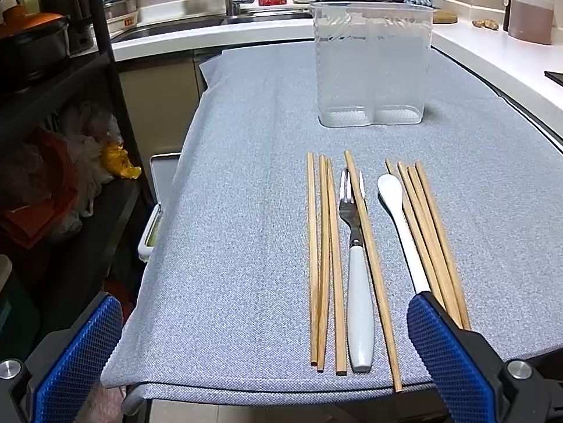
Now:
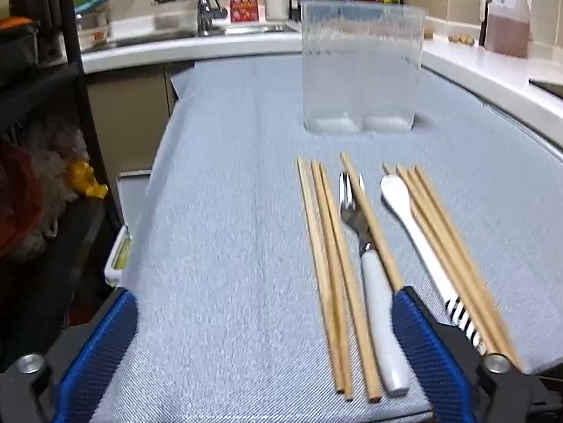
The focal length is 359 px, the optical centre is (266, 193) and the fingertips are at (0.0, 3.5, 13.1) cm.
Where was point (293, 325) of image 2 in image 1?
[284, 307]
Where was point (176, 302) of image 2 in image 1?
[191, 284]
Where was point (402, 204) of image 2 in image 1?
[395, 202]
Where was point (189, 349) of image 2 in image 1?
[198, 323]
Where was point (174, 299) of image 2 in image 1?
[189, 282]
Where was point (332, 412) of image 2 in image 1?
[305, 379]
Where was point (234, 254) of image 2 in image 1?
[242, 244]
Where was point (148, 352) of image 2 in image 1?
[166, 325]
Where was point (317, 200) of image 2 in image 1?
[320, 195]
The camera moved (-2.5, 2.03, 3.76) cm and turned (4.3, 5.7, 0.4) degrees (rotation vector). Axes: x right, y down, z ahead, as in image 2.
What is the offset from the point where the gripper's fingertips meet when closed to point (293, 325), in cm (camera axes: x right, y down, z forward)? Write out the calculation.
Same point in image 1: (284, 307)
Lens distortion: small
Without the rotation = (284, 307) rotated by (-4.3, -5.7, -0.4) degrees = (249, 337)
Disparity in x = 249 - 293 = -44 px
Pixels from centre = 249 - 266 = -17 px
Depth = (focal length * move right - pixels from centre * move ahead) / disparity = (359 * (-2.5) - (-17) * 3.76) / (-44) = (-897.5 - (-63.92)) / (-44) = -833.58 / (-44) = 18.9 cm
Right of the camera ≈ 1.5 cm
Down from the camera ≈ 7.4 cm
From the fingertips = (right, down, depth) - fingertips = (1.5, 7.4, 18.9) - (0.0, 3.5, 13.1) = (1.5, 3.9, 5.8) cm
Between the fingers? no
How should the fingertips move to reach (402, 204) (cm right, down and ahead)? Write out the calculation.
Same point in image 1: (395, 202)
Lens distortion: small
Without the rotation = (395, 202) rotated by (-4.3, -5.7, -0.4) degrees = (357, 228)
Disparity in x = 357 - 402 = -45 px
Pixels from centre = 357 - 266 = 91 px
Depth = (focal length * move right - pixels from centre * move ahead) / disparity = (359 * (-2.5) - 91 * 3.76) / (-45) = (-897.5 - 342.16) / (-45) = -1239.66 / (-45) = 27.5 cm
Right of the camera ≈ 11.0 cm
Down from the camera ≈ 1.0 cm
From the fingertips = (right, down, depth) - fingertips = (11.0, 1.0, 27.5) - (0.0, 3.5, 13.1) = (11.0, -2.5, 14.4) cm
Between the fingers? no
